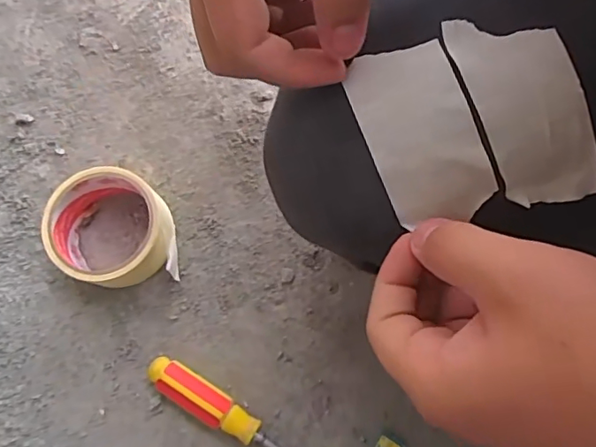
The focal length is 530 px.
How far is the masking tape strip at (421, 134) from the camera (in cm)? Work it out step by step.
Endpoints: (388, 52), (457, 219)
Physical span: about 8.2 cm
Apparent span = sqrt((457 - 388)^2 + (219 - 52)^2) = 181 px
Distance from the camera = focal length * physical span / apparent span = 530 * 8.2 / 181 = 24.0 cm
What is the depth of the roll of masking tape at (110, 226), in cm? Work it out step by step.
Endpoints: (40, 226), (176, 226)
Physical span: about 11.1 cm
Apparent span = 176 - 40 = 136 px
Distance from the camera = focal length * physical span / apparent span = 530 * 11.1 / 136 = 43.3 cm
